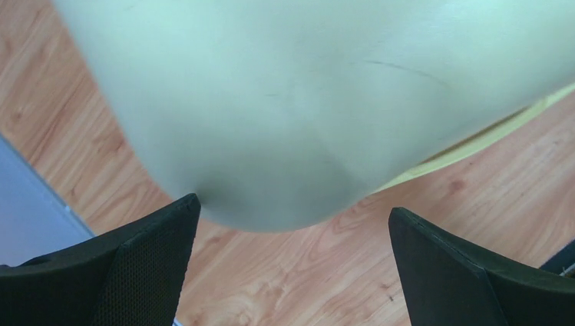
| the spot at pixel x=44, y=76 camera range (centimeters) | 41.7 |
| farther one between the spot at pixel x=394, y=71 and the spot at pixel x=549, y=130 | spot at pixel x=549, y=130 |
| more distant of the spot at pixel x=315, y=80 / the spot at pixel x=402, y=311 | spot at pixel x=402, y=311 |
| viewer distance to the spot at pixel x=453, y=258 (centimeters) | 9.1 |
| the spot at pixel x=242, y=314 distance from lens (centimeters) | 39.1 |
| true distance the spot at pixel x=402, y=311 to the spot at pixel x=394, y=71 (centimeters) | 31.1 |
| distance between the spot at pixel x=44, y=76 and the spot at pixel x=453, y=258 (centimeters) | 49.7 |
